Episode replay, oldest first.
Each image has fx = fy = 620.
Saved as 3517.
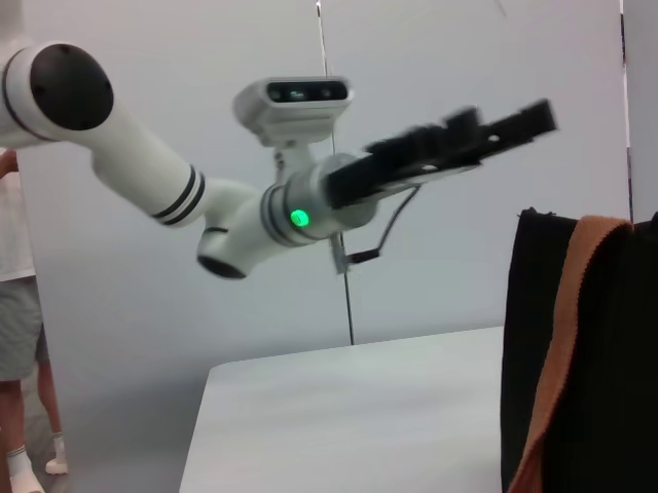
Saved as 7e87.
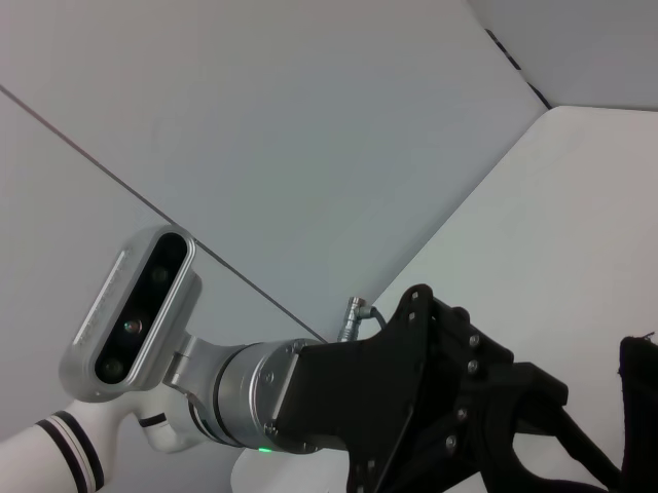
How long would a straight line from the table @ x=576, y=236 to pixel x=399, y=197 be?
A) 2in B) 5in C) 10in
C)
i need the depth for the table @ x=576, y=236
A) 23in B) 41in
A)
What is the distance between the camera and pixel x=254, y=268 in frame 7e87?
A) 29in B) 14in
A)
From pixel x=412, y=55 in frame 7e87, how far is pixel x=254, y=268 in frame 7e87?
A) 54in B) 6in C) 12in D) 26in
C)
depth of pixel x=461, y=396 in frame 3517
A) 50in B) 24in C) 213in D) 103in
B)
